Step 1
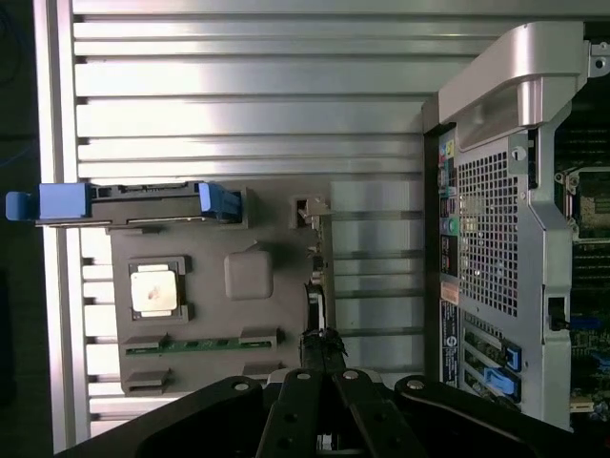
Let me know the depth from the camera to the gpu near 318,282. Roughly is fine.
0.31 m
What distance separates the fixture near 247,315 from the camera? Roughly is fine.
0.38 m
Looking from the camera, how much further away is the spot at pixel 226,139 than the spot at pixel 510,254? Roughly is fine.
0.12 m
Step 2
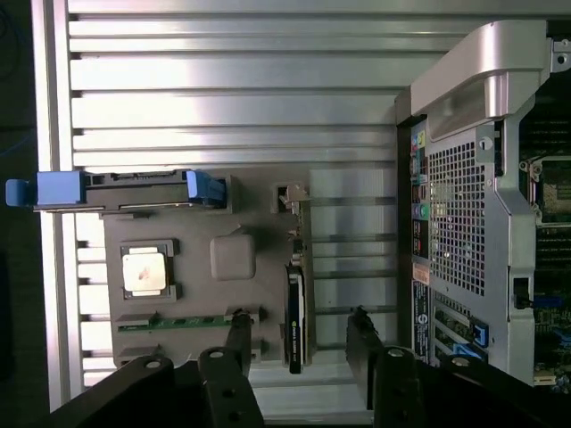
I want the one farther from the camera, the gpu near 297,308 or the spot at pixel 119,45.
the spot at pixel 119,45
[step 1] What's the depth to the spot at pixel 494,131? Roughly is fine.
0.27 m
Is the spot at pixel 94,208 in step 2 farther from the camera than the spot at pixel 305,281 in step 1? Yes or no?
no
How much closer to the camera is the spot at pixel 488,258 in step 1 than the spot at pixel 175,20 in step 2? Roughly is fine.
0.09 m
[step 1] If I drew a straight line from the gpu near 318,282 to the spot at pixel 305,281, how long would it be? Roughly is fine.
0.07 m
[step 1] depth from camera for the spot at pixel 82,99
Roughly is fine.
0.37 m
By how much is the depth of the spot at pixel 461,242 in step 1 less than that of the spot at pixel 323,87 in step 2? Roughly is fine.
0.05 m
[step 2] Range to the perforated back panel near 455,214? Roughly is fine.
0.28 m
